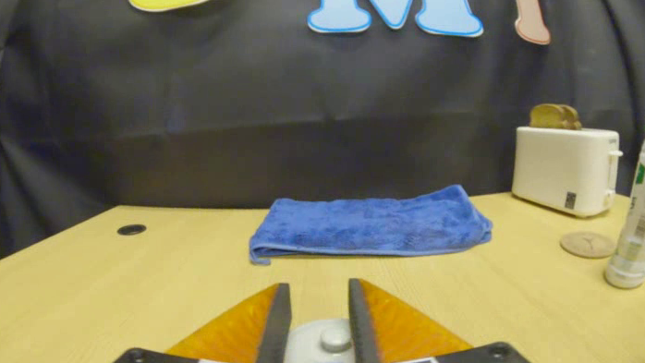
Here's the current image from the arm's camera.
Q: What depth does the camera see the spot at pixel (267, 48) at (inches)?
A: around 19.8 inches
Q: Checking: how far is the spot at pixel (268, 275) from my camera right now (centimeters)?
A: around 34.5 centimeters
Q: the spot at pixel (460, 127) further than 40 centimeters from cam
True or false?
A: true
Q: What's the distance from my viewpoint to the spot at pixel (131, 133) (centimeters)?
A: around 52.6 centimeters
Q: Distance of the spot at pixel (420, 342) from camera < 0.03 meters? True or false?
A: false
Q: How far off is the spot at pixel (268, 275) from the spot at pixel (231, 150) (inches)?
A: around 12.3 inches
